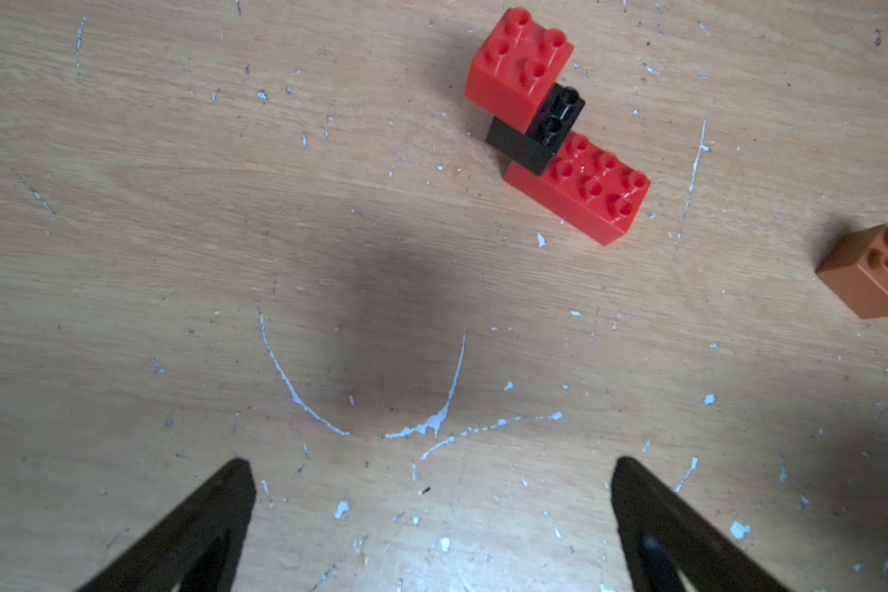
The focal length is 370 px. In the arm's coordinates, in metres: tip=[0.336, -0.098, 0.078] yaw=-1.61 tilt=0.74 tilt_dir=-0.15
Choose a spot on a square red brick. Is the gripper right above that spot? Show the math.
Square red brick: at (517, 65)
Going straight down, the gripper lands at: (406, 433)
Gap right in the image ~ 0.038 m
Gap up in the image ~ 0.134 m
Image right, in the arm's axes = (cos(yaw), sin(yaw)) = (cos(-1.61), sin(-1.61)) = (-0.039, -0.999)
Image up, in the arm's axes = (-sin(yaw), cos(yaw)) = (0.999, -0.039)
Move = gap right * image right + gap up * image up = 0.038 * (-0.039, -0.999) + 0.134 * (0.999, -0.039) = (0.132, -0.043) m
New position = tip + move = (0.336, -0.098) + (0.132, -0.043) = (0.468, -0.141) m
Length of the move = sqrt(0.132**2 + (-0.043)**2) = 0.139 m
Lined up (within 0.02 m)? 0.139 >= 0.02, so no
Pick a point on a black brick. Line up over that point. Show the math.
Black brick: at (534, 139)
Going straight down, the gripper lands at: (406, 433)
Gap right in the image ~ 0.051 m
Gap up in the image ~ 0.116 m
Image right, in the arm's axes = (cos(yaw), sin(yaw)) = (cos(-1.61), sin(-1.61)) = (-0.039, -0.999)
Image up, in the arm's axes = (-sin(yaw), cos(yaw)) = (0.999, -0.039)
Move = gap right * image right + gap up * image up = 0.051 * (-0.039, -0.999) + 0.116 * (0.999, -0.039) = (0.114, -0.055) m
New position = tip + move = (0.336, -0.098) + (0.114, -0.055) = (0.450, -0.153) m
Length of the move = sqrt(0.114**2 + (-0.055)**2) = 0.127 m
Lined up to begin with (within 0.02 m)? 0.127 >= 0.02, so no
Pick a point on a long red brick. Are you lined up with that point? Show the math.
Long red brick: at (584, 191)
Going straight down, the gripper lands at: (406, 433)
Gap right in the image ~ 0.080 m
Gap up in the image ~ 0.101 m
Image right, in the arm's axes = (cos(yaw), sin(yaw)) = (cos(-1.61), sin(-1.61)) = (-0.039, -0.999)
Image up, in the arm's axes = (-sin(yaw), cos(yaw)) = (0.999, -0.039)
Move = gap right * image right + gap up * image up = 0.080 * (-0.039, -0.999) + 0.101 * (0.999, -0.039) = (0.098, -0.084) m
New position = tip + move = (0.336, -0.098) + (0.098, -0.084) = (0.434, -0.182) m
Length of the move = sqrt(0.098**2 + (-0.084)**2) = 0.129 m
Lined up (within 0.02 m)? 0.129 >= 0.02, so no
